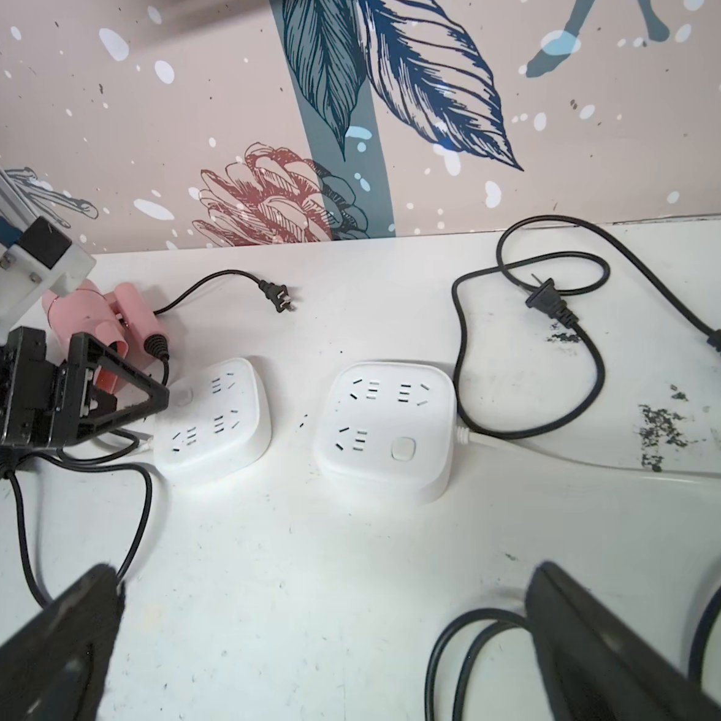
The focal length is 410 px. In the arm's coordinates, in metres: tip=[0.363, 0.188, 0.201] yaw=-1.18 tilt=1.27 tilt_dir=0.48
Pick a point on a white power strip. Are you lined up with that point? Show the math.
White power strip: pixel (211, 438)
Spot straight below the gripper: (420, 709)
Gap right in the picture: about -0.140 m
Gap up in the picture: about 0.161 m
Picture right, in the arm's axes = (cos(yaw), sin(yaw)) = (cos(-1.18), sin(-1.18)) = (0.381, -0.925)
Picture up, in the arm's axes = (-sin(yaw), cos(yaw)) = (0.925, 0.381)
Move = gap right * picture right + gap up * picture up = -0.140 * (0.381, -0.925) + 0.161 * (0.925, 0.381) = (0.096, 0.191) m
New position = tip + move = (0.363, 0.188) + (0.096, 0.191) = (0.459, 0.379) m
Distance to move = sqrt(0.096^2 + 0.191^2) = 0.214 m
Lined up (within 0.02 m)? 0.214 >= 0.02, so no
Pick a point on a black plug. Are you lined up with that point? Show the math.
Black plug: pixel (545, 300)
Spot straight below the gripper: (420, 709)
Gap right in the picture: about 0.147 m
Gap up in the picture: about 0.247 m
Picture right, in the arm's axes = (cos(yaw), sin(yaw)) = (cos(-1.18), sin(-1.18)) = (0.381, -0.925)
Picture up, in the arm's axes = (-sin(yaw), cos(yaw)) = (0.925, 0.381)
Move = gap right * picture right + gap up * picture up = 0.147 * (0.381, -0.925) + 0.247 * (0.925, 0.381) = (0.284, -0.042) m
New position = tip + move = (0.363, 0.188) + (0.284, -0.042) = (0.647, 0.146) m
Distance to move = sqrt(0.284^2 + (-0.042)^2) = 0.287 m
Lined up (within 0.02 m)? 0.287 >= 0.02, so no
